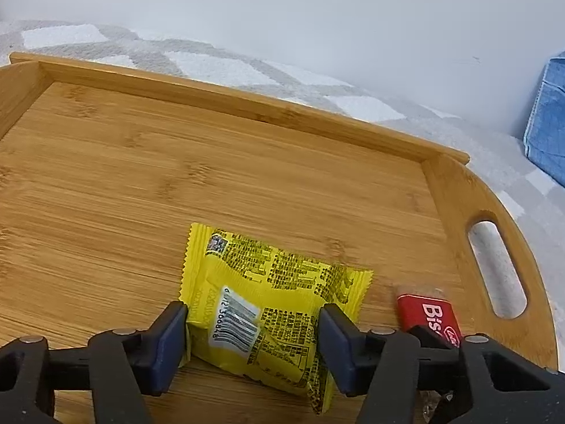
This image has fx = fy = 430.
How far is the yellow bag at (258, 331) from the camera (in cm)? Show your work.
Real size ≈ 5.3 cm
Endpoints: (246, 376), (281, 250)
Size in the image = √((281 - 246)² + (376 - 250)²) = 131 px
Depth = focal length × real size / size in the image = 430 × 5.3 / 131 = 17.4 cm
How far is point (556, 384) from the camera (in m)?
0.07
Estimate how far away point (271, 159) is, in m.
0.29
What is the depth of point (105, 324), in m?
0.17
